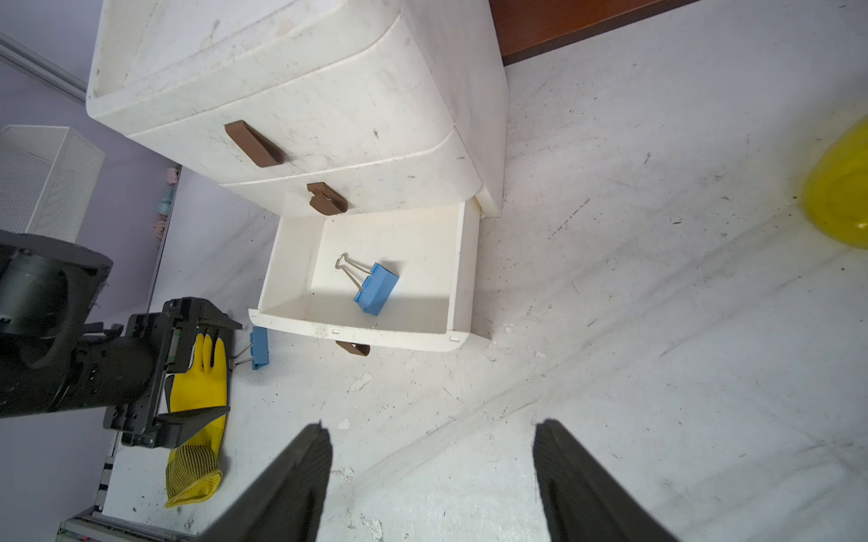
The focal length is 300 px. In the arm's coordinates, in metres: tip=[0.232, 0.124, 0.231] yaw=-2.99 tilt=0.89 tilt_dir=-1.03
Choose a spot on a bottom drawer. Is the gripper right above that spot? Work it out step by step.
Bottom drawer: pixel (420, 243)
Spot straight below the gripper: (529, 402)
Error right in the image: about -0.112 m
Error up in the image: about 0.165 m
Image right, in the arm's axes = (cos(yaw), sin(yaw)) = (cos(-2.99), sin(-2.99)) = (-0.989, -0.151)
Image up, in the arm's axes = (-sin(yaw), cos(yaw)) = (0.151, -0.989)
Move = error right * image right + error up * image up = -0.112 * (-0.989, -0.151) + 0.165 * (0.151, -0.989) = (0.136, -0.146) m
Goal = tip + move = (0.232, 0.124) + (0.136, -0.146) = (0.368, -0.022) m
Length of the move = sqrt(0.136^2 + (-0.146)^2) = 0.200 m
Lined up (within 0.02 m)? 0.200 >= 0.02, so no
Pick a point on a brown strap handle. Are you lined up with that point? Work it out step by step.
Brown strap handle: pixel (266, 155)
Spot straight below the gripper: (529, 402)
Error right in the image: about -0.135 m
Error up in the image: about 0.155 m
Image right, in the arm's axes = (cos(yaw), sin(yaw)) = (cos(-2.99), sin(-2.99)) = (-0.989, -0.151)
Image up, in the arm's axes = (-sin(yaw), cos(yaw)) = (0.151, -0.989)
Move = error right * image right + error up * image up = -0.135 * (-0.989, -0.151) + 0.155 * (0.151, -0.989) = (0.157, -0.133) m
Goal = tip + move = (0.232, 0.124) + (0.157, -0.133) = (0.389, -0.009) m
Length of the move = sqrt(0.157^2 + (-0.133)^2) = 0.206 m
Lined up (within 0.02 m)? 0.206 >= 0.02, so no
